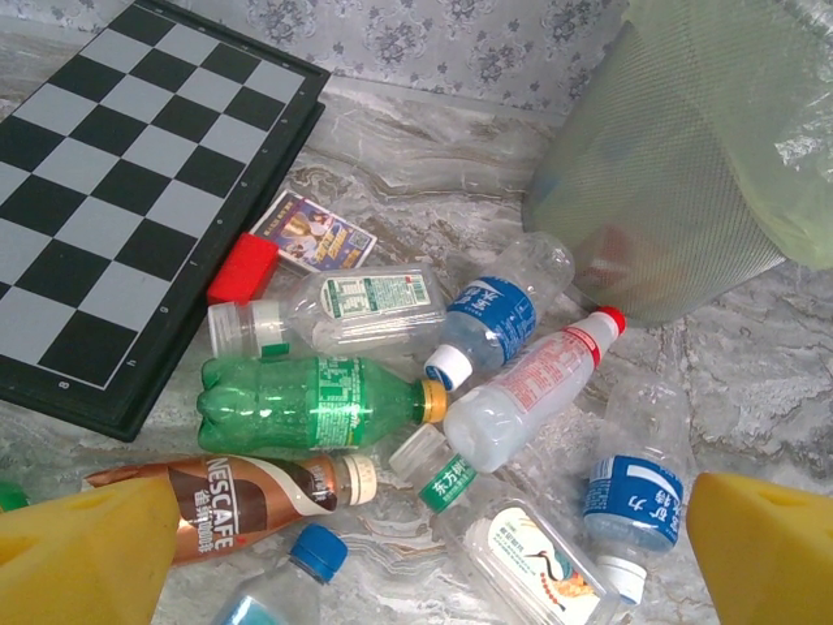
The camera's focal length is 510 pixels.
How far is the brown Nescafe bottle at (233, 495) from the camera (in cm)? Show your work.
True span ≈ 5.2 cm
Opposite edges: (228, 456), (242, 549)
Apparent span = √((242 − 228)² + (549 − 456)²) = 94 px
Depth = focal length × true span / apparent span = 510 × 5.2 / 94 = 28.2 cm
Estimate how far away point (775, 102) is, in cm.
26.5
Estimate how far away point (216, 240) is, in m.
0.365
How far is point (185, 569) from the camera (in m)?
0.305
